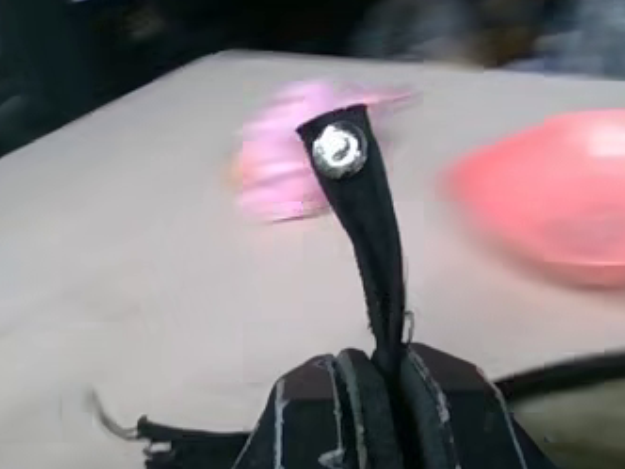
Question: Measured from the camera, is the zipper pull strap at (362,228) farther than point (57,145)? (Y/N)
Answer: N

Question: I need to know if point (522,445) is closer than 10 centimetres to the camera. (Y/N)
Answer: Y

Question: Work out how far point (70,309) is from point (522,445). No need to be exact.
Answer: 40 centimetres

